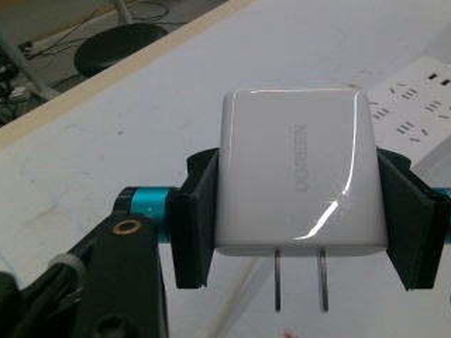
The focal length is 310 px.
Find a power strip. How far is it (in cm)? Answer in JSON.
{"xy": [433, 102], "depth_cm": 28.0}
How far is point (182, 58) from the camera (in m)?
0.430
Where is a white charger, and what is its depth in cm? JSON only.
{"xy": [302, 207], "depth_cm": 9.0}
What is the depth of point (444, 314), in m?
0.192
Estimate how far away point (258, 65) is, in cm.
40.0
